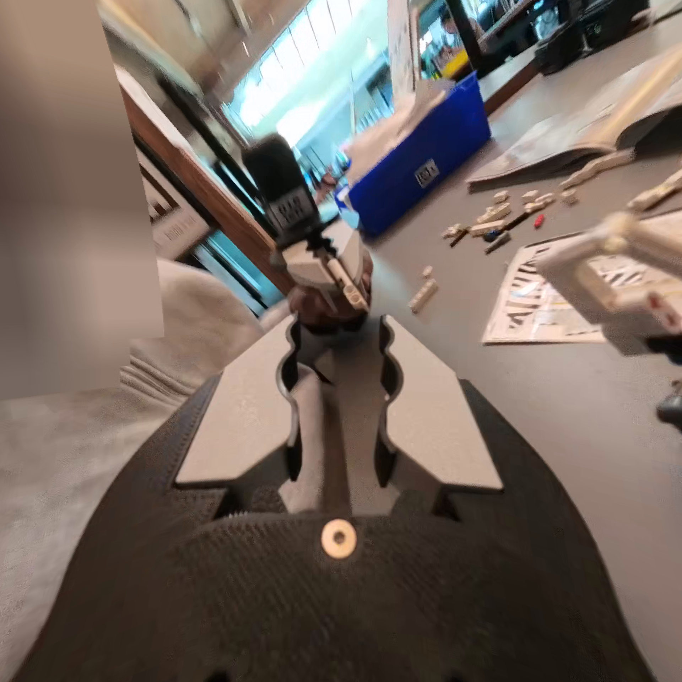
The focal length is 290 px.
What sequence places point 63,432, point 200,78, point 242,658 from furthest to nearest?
1. point 200,78
2. point 63,432
3. point 242,658

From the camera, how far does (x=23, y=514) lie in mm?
135

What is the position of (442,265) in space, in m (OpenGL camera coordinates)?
(0.112, 0.083, -0.315)

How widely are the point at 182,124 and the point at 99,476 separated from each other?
6102 mm

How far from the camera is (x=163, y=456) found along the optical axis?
67mm

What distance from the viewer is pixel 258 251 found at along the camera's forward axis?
1.901 m

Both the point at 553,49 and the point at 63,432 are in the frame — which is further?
the point at 553,49

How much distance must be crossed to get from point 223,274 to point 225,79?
467.5cm

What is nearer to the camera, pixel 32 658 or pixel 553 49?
pixel 32 658

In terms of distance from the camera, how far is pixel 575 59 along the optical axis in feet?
1.691

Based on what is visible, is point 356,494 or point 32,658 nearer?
point 32,658

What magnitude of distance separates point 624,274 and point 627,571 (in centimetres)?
15.0

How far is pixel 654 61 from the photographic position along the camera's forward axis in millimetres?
266

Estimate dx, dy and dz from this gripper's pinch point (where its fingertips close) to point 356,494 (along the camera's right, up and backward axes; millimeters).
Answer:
(10, -112, -29)

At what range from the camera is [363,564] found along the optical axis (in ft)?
0.154

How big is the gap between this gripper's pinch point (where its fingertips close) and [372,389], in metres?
0.112

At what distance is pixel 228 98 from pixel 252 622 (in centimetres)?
657.3

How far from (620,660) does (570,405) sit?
0.402 ft

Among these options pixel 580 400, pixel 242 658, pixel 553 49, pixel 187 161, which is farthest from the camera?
pixel 187 161

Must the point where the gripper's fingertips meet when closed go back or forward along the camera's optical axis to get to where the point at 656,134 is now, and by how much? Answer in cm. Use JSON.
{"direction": "forward", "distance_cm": 7.9}

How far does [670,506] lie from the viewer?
9.8 cm

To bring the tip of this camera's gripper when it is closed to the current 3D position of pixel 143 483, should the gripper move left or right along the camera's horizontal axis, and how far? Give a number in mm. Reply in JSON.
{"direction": "left", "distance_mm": 43}

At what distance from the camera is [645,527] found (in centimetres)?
9.8

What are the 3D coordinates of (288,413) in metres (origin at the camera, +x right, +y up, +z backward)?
(-0.014, -0.020, -0.079)

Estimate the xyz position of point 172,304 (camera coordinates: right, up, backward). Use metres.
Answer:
(-0.157, 0.034, -0.266)

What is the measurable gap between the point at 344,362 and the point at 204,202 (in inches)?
71.46

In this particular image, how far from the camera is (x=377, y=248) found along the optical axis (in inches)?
20.35
